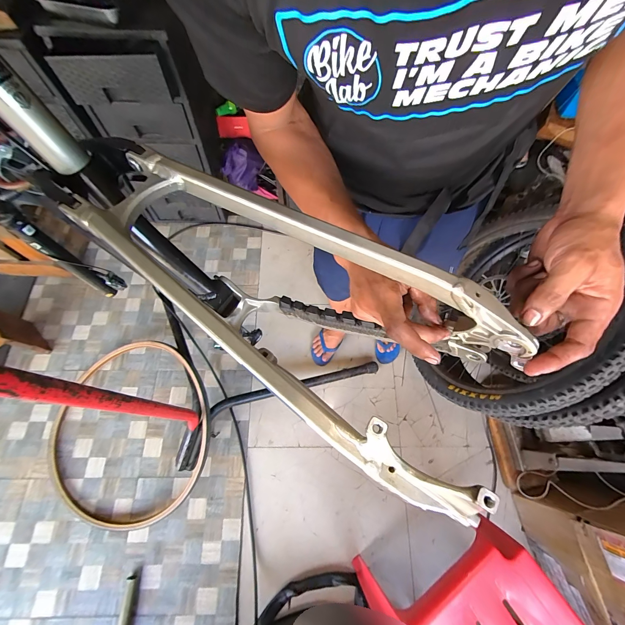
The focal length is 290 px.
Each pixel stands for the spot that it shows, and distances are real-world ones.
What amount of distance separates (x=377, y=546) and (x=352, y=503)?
155 mm

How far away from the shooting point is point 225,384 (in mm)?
1196

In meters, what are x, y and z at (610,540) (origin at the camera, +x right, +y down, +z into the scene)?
(0.748, 0.571, 0.732)

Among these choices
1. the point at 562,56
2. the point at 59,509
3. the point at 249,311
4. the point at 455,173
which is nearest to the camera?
the point at 562,56

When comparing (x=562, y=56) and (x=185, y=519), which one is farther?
(x=185, y=519)

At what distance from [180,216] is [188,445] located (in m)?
1.016

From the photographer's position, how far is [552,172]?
117.9 cm

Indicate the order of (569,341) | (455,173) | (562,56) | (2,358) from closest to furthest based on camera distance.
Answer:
1. (562,56)
2. (569,341)
3. (455,173)
4. (2,358)

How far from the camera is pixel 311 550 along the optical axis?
39.50 inches

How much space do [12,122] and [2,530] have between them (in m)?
1.409

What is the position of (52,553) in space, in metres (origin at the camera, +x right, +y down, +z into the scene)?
(-0.878, 0.812, 0.985)

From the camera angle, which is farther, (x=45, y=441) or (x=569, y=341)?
(x=45, y=441)

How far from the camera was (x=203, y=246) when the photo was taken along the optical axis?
1443 mm

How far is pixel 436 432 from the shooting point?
1147 millimetres

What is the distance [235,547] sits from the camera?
39.38 inches

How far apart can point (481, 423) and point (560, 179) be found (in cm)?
102.5

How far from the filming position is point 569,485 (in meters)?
1.014

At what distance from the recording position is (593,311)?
0.848ft

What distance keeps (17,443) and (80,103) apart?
48.37 inches

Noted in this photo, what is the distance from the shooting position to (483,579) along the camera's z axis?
0.657 meters

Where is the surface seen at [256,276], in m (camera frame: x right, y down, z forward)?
(-0.263, -0.170, 1.371)

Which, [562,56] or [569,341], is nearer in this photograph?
[562,56]

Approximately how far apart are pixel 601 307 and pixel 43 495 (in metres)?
1.568
